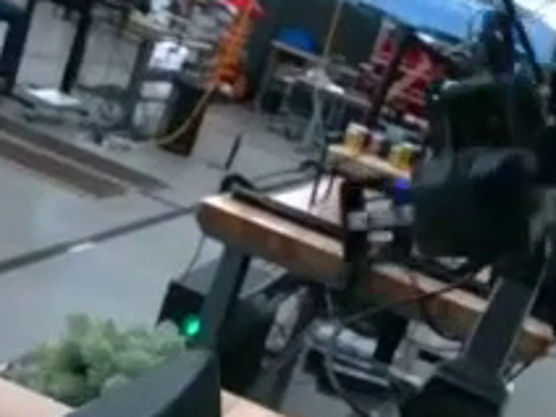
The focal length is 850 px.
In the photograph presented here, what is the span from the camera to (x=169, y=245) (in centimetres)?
407.2

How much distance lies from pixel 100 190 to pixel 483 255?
165.03 inches

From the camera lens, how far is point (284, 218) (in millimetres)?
1829

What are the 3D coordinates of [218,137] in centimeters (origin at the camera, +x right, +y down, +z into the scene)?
(-33.5, -42.4, 528.3)

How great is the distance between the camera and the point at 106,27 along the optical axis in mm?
5428

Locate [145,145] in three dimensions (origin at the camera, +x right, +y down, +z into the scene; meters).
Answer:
(-0.816, -0.394, 5.606)

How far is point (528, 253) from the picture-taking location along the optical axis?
1.696 feet

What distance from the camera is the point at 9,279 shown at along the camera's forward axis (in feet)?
10.293

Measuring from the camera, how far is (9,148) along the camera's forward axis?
186.43 inches

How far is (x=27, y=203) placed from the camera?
3989mm

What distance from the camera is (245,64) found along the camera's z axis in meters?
5.189

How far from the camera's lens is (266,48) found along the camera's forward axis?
512.1cm

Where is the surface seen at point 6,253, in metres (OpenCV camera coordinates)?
(-1.004, 0.173, 3.358)
